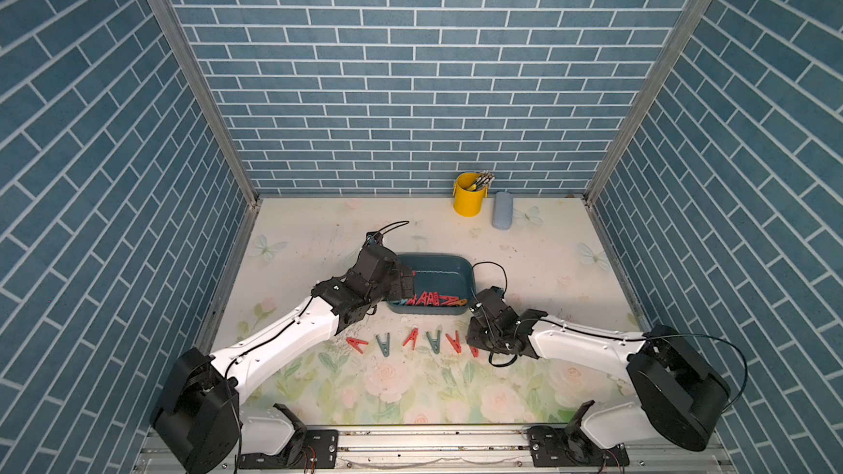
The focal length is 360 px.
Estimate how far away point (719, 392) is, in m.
0.454
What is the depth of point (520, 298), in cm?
98.8
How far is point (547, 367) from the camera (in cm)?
86.8
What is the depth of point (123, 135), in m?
0.703
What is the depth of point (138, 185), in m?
0.740
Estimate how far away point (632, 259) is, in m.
1.061
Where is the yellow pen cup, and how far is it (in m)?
(468, 201), 1.148 m
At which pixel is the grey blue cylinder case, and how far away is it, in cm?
(502, 212), 116.4 cm
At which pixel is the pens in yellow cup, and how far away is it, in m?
(483, 180), 1.049 m
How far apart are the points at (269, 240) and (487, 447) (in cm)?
82.2
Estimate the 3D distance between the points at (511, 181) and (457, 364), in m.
0.650
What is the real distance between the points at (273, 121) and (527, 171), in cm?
81.6
